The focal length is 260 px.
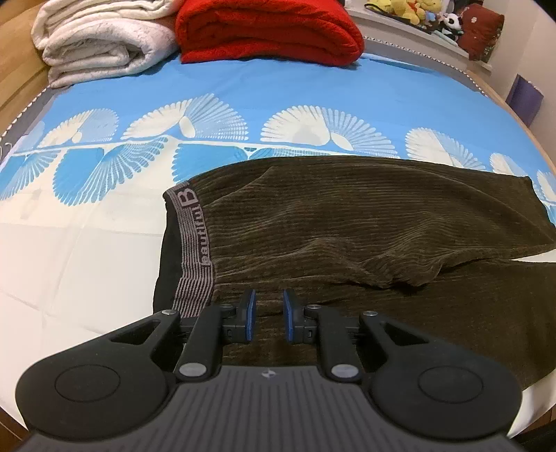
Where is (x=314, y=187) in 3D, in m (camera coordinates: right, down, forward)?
(0.064, -0.066, 0.372)

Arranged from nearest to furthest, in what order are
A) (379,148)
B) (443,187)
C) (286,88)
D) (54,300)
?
(54,300) < (443,187) < (379,148) < (286,88)

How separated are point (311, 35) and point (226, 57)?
0.845 ft

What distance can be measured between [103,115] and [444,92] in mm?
1090

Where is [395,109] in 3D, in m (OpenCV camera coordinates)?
(0.321, -0.320, 0.556)

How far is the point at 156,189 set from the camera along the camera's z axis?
372 mm

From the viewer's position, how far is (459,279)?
0.291m

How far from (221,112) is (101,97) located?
0.411 meters

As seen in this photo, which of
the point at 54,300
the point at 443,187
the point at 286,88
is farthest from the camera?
the point at 286,88

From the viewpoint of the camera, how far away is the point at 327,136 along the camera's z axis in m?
0.466

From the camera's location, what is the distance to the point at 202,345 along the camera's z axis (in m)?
0.073

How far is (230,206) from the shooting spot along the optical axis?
1.113 feet

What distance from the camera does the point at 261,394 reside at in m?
0.052

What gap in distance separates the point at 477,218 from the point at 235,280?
0.438 metres

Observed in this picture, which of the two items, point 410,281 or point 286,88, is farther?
point 286,88

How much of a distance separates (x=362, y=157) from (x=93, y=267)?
18.15 inches

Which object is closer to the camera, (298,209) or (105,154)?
(298,209)

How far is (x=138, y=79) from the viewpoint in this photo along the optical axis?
58.9 cm

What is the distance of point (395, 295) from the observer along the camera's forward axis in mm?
285

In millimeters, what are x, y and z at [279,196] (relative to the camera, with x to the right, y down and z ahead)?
(12, -52, 358)

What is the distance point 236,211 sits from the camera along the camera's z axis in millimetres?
337

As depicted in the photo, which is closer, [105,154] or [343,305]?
[343,305]

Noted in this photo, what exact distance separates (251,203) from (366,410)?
1.037 feet
